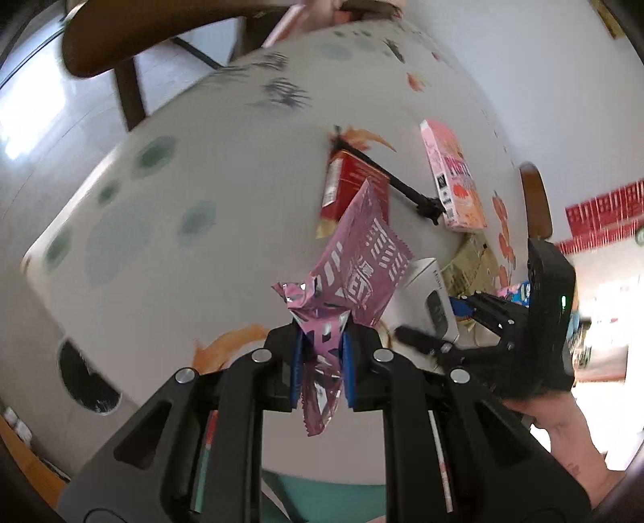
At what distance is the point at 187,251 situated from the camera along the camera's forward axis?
17.3cm

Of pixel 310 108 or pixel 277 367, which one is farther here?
pixel 310 108

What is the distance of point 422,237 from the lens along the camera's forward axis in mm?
299

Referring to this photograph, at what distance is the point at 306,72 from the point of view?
27.2 centimetres

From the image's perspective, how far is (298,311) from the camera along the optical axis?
0.334 feet

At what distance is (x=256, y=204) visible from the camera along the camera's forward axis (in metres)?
0.21

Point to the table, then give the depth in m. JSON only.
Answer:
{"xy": [161, 192], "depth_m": 0.168}

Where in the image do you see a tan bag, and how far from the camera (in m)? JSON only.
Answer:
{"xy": [471, 269], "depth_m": 0.337}

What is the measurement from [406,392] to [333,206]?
0.602 ft

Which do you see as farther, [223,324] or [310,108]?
[310,108]

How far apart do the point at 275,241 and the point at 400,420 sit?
0.588ft

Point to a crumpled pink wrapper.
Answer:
[353,277]

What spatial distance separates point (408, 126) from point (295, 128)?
20.9 centimetres

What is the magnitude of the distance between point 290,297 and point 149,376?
14.4 centimetres

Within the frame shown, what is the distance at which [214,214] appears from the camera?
18.8 cm

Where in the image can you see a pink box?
(455, 177)

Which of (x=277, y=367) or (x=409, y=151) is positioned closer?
(x=277, y=367)

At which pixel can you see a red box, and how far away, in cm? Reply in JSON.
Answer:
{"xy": [342, 182], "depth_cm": 23.2}

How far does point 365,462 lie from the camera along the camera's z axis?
0.21 metres

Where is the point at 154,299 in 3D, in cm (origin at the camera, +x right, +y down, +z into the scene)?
(-12.7, 3.4, 15.3)

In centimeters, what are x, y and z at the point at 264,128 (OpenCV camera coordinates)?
(-6.1, -12.9, 22.7)

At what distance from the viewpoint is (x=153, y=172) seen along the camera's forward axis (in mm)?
165
